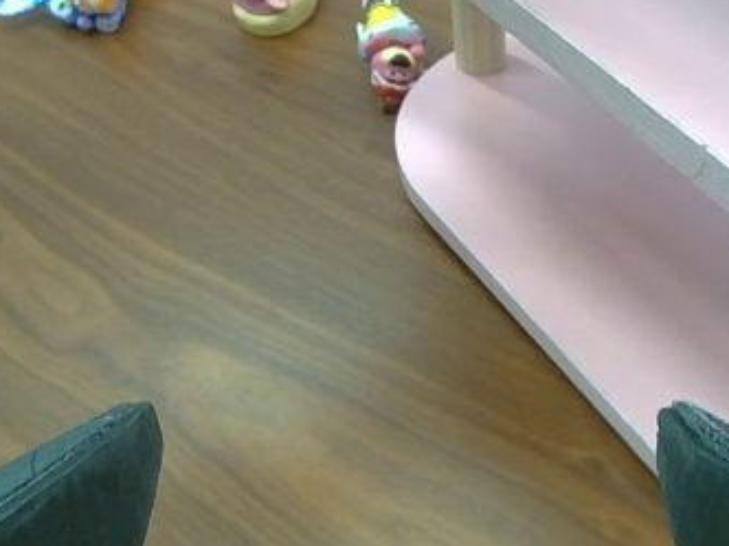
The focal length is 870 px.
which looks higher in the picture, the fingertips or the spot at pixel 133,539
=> The fingertips.
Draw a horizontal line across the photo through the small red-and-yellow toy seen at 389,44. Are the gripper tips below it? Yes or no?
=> Yes.
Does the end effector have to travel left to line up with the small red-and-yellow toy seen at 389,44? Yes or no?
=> Yes.
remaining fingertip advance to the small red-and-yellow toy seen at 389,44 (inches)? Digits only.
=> 15.2
